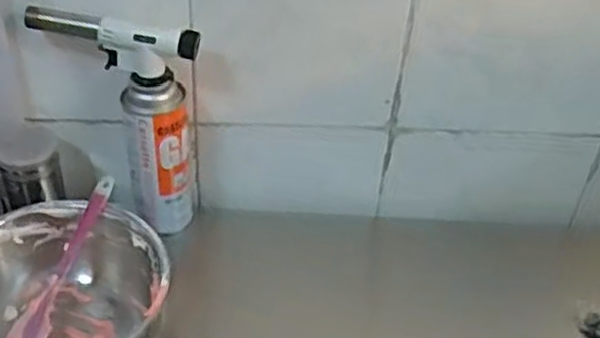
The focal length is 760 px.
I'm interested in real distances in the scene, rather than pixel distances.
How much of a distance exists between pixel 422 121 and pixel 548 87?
0.370ft

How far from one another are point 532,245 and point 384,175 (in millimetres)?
188

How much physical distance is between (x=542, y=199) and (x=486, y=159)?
81 mm

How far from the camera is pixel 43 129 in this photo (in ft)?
2.533

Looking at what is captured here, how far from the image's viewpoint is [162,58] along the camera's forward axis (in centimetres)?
72.0

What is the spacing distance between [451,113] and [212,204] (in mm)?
270

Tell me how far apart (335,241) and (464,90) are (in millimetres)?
223

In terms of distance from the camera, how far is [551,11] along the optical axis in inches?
29.30

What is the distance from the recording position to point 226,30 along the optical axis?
75.9cm

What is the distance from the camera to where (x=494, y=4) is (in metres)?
0.742

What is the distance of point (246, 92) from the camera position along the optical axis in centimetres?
79.8

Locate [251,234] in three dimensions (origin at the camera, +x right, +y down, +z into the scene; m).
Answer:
(-0.057, 0.077, 0.889)

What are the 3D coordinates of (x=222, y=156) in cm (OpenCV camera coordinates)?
(-8.6, -1.4, 84.0)

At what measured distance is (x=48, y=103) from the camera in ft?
2.561

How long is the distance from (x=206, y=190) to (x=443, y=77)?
273 millimetres

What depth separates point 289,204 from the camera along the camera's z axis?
876 millimetres

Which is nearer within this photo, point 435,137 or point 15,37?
point 15,37

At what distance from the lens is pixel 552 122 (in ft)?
2.636

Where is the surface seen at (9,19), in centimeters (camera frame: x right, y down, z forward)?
(-28.4, -14.9, 72.6)
